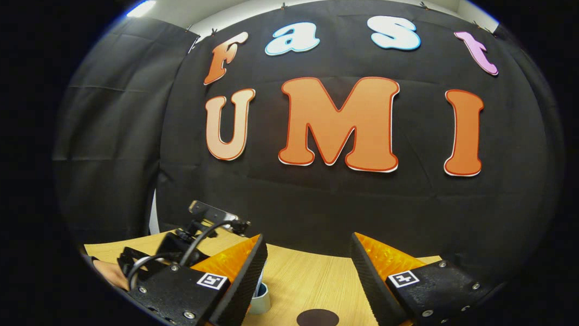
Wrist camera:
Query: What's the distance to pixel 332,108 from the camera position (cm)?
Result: The camera is 47.6 centimeters from pixel 332,108.
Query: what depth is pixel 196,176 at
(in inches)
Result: I'd say 32.1 inches.
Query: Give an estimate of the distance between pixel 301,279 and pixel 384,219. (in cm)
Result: 33.7 centimeters or so.
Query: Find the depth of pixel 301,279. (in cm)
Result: Its depth is about 42.5 centimeters.
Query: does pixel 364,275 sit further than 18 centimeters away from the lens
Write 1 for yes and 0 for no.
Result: 0
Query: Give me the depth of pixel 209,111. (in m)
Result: I'd say 0.741 meters.
